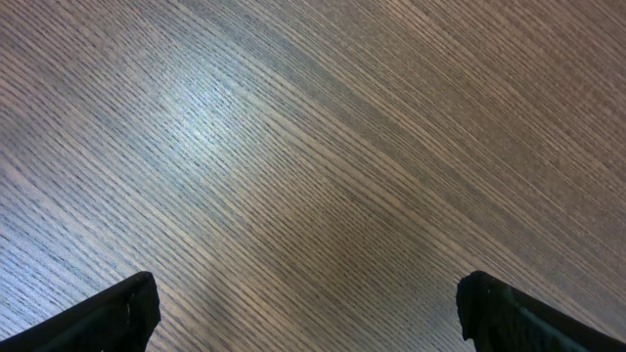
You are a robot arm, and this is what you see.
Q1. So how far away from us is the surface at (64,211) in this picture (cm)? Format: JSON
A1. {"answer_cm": 14.0}

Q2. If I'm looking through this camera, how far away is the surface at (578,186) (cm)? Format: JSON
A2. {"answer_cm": 17.0}

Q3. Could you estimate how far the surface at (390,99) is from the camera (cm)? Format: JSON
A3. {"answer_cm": 16.1}

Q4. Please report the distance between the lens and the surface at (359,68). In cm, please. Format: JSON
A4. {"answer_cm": 16.0}

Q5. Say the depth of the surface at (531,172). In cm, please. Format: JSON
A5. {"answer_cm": 16.7}

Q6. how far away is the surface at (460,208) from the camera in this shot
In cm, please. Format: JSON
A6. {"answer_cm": 16.1}

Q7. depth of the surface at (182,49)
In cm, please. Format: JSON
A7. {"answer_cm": 15.1}

